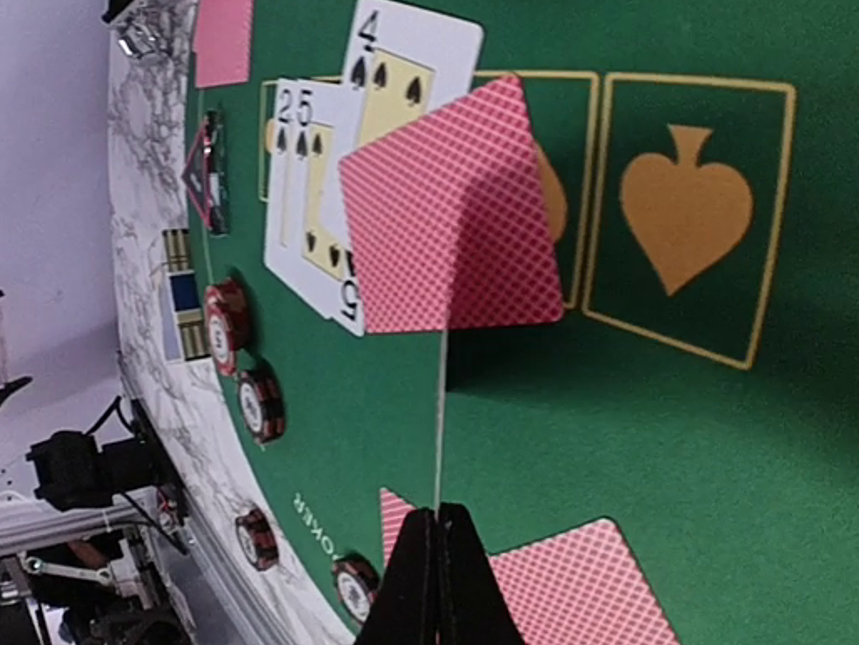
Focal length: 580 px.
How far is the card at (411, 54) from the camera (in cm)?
18.2
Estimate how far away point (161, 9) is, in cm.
38.4
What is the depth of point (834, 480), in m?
0.086
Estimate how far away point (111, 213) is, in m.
0.664
